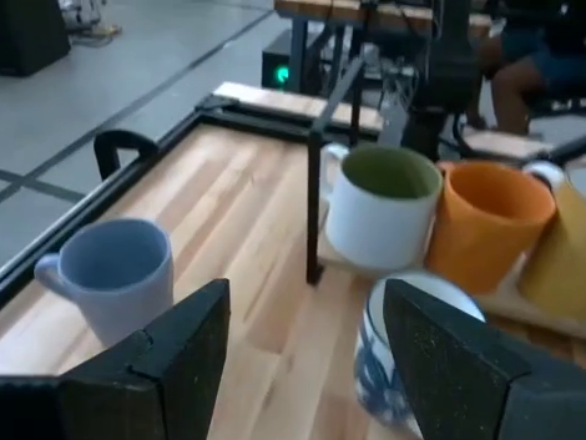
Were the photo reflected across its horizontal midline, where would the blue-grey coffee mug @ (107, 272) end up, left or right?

left

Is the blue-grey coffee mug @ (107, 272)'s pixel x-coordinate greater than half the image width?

no

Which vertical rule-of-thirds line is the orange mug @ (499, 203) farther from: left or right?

left

